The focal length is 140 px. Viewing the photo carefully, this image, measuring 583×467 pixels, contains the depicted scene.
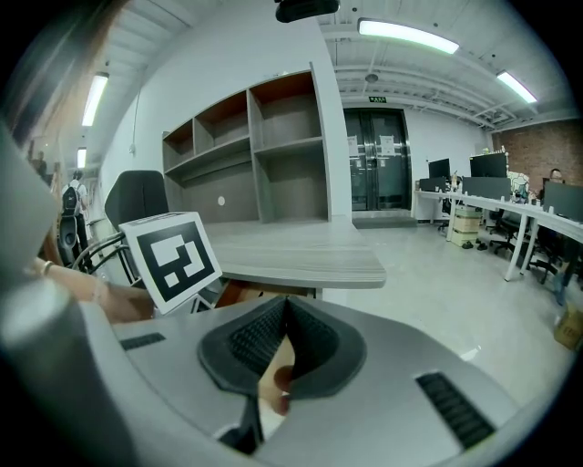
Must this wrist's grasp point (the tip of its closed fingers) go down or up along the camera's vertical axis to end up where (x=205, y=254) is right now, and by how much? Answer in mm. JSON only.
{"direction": "up", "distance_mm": 31}

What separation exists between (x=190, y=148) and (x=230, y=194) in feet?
1.371

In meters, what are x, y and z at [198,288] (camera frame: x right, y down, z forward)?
(-0.079, 0.050, 0.099)

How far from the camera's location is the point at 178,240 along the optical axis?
0.302ft

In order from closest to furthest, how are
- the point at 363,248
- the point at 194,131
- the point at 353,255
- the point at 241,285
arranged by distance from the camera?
the point at 353,255, the point at 363,248, the point at 241,285, the point at 194,131

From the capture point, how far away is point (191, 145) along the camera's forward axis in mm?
636

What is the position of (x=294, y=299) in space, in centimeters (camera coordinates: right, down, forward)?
(0.3, 5.5, 10.1)

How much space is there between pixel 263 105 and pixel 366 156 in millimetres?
3031

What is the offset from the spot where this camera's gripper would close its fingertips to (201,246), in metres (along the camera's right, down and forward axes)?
(-0.072, -0.038, 0.003)

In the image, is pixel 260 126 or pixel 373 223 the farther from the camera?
pixel 373 223

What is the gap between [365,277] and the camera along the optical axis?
14.9cm

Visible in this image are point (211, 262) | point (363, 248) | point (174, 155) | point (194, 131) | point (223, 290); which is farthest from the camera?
point (174, 155)

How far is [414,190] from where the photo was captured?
2399mm

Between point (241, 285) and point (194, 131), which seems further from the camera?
point (194, 131)

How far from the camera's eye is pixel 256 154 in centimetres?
46.3

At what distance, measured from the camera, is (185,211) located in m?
0.759

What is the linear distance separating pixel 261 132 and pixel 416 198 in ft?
11.537

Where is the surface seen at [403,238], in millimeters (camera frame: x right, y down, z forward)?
(1926, 150, 1955)

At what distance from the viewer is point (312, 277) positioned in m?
0.165

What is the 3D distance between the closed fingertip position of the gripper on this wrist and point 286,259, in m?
0.115

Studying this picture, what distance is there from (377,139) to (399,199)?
4.822ft

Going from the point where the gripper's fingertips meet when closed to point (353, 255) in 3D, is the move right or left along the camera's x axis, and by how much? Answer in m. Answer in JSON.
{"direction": "right", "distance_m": 0.108}

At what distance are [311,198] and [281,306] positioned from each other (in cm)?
51.4

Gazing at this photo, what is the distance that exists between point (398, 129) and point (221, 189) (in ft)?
12.514

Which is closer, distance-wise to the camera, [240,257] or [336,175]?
[240,257]

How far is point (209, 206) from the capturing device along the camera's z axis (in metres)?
0.720

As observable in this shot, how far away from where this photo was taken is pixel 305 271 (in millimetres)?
181
